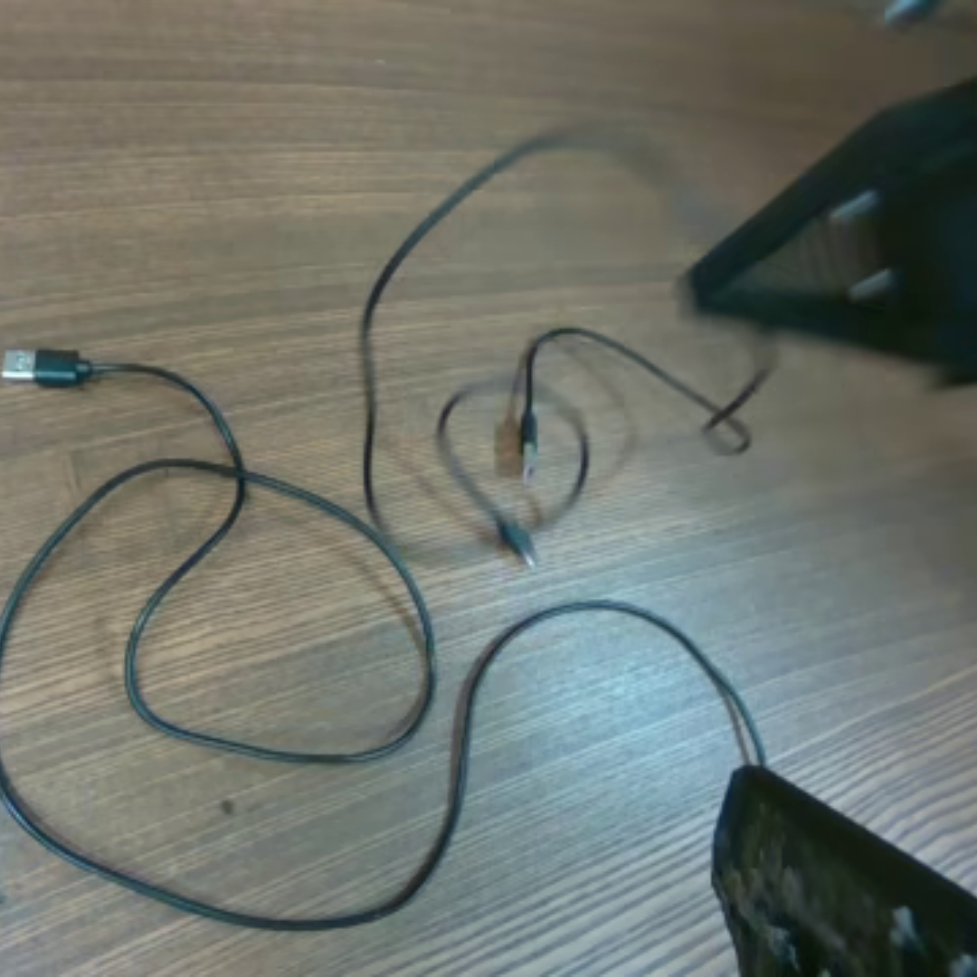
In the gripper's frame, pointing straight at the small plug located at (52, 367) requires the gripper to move down.
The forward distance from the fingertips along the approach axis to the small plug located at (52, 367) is 274 millimetres.
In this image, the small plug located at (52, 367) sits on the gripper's left.
